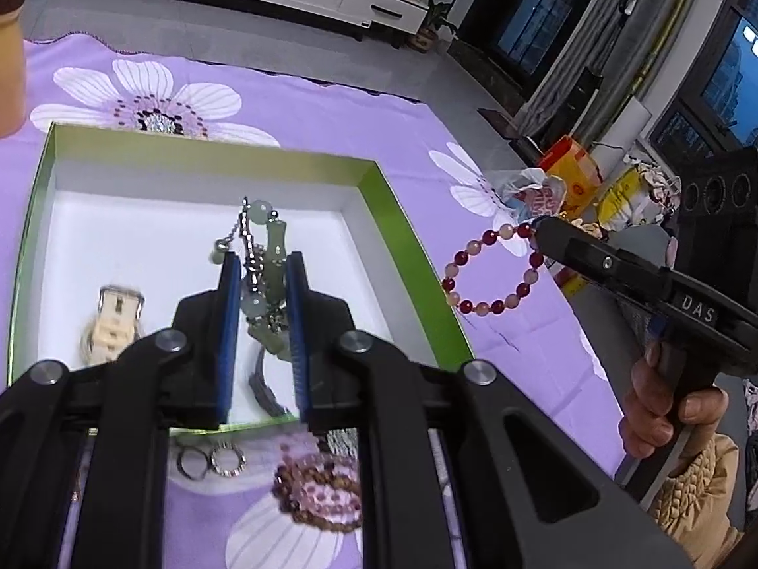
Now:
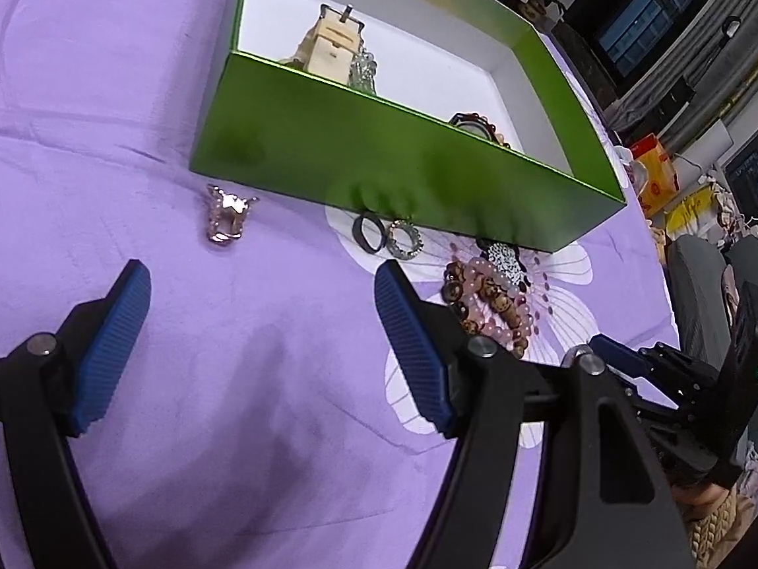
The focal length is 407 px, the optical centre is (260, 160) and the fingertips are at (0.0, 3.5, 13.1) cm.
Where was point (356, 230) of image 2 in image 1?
[179, 465]
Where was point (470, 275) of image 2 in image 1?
[301, 472]
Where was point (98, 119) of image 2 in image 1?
out of view
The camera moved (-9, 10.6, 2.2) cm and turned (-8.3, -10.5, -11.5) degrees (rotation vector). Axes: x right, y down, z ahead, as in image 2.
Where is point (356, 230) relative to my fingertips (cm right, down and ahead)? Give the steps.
Same point in image 1: (179, 465)
Lens distortion: too large to triangulate
Depth ≈ 19.6 cm
Right of the camera ≈ 4.8 cm
Down from the camera ≈ 3.5 cm
Offset = (right, down, depth) − fingertips = (4.8, 3.5, 19.6) − (0.0, 3.5, 13.1) = (4.8, 0.0, 6.5) cm
Between the fingers? no
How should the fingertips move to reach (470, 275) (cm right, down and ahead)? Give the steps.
Same point in image 1: (301, 472)
Lens distortion: too large to triangulate
Depth ≈ 19.4 cm
Right of the camera ≈ 11.5 cm
Down from the camera ≈ 6.3 cm
Offset = (right, down, depth) − fingertips = (11.5, 6.3, 19.4) − (0.0, 3.5, 13.1) = (11.5, 2.8, 6.3) cm
Between the fingers? no
